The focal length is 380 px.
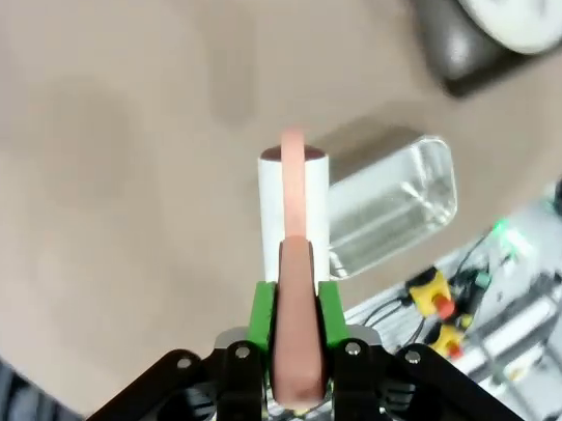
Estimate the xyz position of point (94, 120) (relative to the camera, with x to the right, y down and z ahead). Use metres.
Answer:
(-0.182, -0.086, 0.330)

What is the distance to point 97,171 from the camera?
0.355 meters

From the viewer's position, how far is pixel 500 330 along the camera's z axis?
3.108 feet

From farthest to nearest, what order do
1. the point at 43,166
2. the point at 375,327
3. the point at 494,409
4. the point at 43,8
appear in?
the point at 375,327
the point at 43,166
the point at 43,8
the point at 494,409

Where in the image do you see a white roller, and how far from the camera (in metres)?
(317, 198), 0.217 metres

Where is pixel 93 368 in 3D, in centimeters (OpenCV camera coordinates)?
(-28.3, 23.9, 48.7)

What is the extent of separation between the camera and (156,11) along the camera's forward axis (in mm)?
296

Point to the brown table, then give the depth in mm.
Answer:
[86, 157], 344 mm

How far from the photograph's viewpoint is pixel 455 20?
1.200 ft

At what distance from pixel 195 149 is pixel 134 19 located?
0.472 feet

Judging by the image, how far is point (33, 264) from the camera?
384mm

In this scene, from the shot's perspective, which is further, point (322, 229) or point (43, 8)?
point (43, 8)

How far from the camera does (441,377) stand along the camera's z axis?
0.097m

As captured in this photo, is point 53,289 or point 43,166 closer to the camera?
point 43,166

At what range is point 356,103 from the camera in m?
0.390

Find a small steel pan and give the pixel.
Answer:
(392, 203)

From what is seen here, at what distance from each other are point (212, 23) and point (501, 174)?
450mm

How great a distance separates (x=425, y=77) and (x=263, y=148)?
204 millimetres

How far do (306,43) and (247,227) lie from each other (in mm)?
214

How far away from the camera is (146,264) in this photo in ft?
1.389
